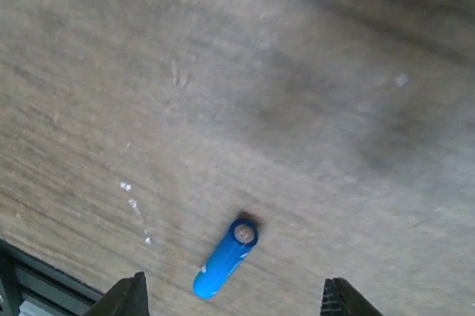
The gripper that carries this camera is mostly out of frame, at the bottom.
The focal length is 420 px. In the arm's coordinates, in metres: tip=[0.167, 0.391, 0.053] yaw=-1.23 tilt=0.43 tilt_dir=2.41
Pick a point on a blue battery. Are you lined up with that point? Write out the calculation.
Blue battery: pixel (241, 237)
Going straight down, the gripper lands at: (297, 198)
Error right in the image ≈ -0.016 m
Error up in the image ≈ -0.017 m
Image right, in the arm's axes = (cos(yaw), sin(yaw)) = (cos(-1.23), sin(-1.23)) = (0.334, -0.942)
Image up, in the arm's axes = (-sin(yaw), cos(yaw)) = (0.942, 0.334)
Move = error right × image right + error up × image up = -0.016 × (0.334, -0.942) + (-0.017) × (0.942, 0.334) = (-0.021, 0.009) m
Goal = tip + move = (0.167, 0.391) + (-0.021, 0.009) = (0.146, 0.400) m
Distance to move = √((-0.021)² + 0.009²) = 0.023 m
Lined up (within 0.02 m)? 0.023 ≥ 0.02, so no
